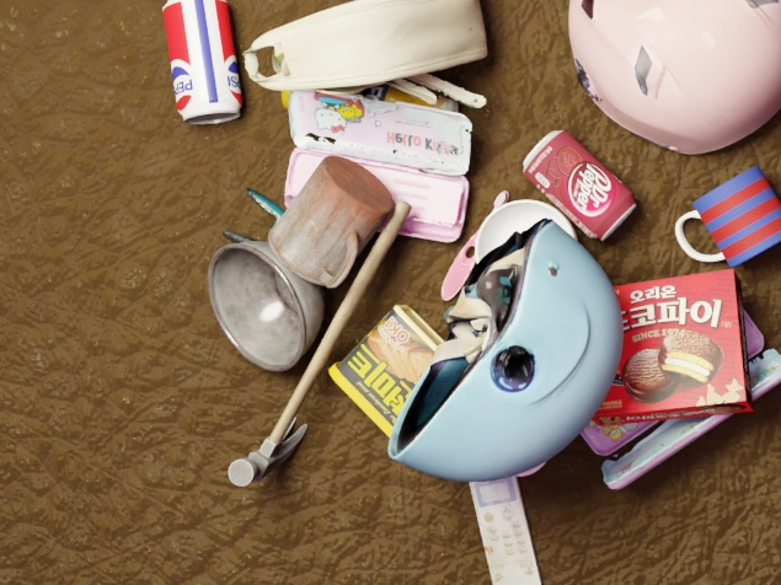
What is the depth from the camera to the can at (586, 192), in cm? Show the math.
Edges: (536, 143), (621, 224)
Real span parallel to the image plane ≈ 12.1 cm
Span in the image = √((621 - 536)² + (224 - 143)²) = 117 px
Focal length ≈ 1130 px
Depth = focal length × real span / span in the image = 1130 × 12.1 / 117 = 116.9 cm
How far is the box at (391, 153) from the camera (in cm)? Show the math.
Edges: (289, 160), (469, 188)
Real span parallel to the image plane ≈ 19.4 cm
Span in the image = √((469 - 289)² + (188 - 160)²) = 182 px
Depth = focal length × real span / span in the image = 1130 × 19.4 / 182 = 120.5 cm
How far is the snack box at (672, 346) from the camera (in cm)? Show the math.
Edges: (598, 410), (751, 409)
Real span parallel to the image plane ≈ 15.0 cm
Span in the image = √((751 - 598)² + (410 - 409)²) = 153 px
Depth = focal length × real span / span in the image = 1130 × 15.0 / 153 = 110.8 cm
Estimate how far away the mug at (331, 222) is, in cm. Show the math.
Edges: (369, 171), (293, 273)
Real span parallel to the image plane ≈ 12.9 cm
Span in the image = √((369 - 293)² + (273 - 171)²) = 127 px
Depth = focal length × real span / span in the image = 1130 × 12.9 / 127 = 114.8 cm
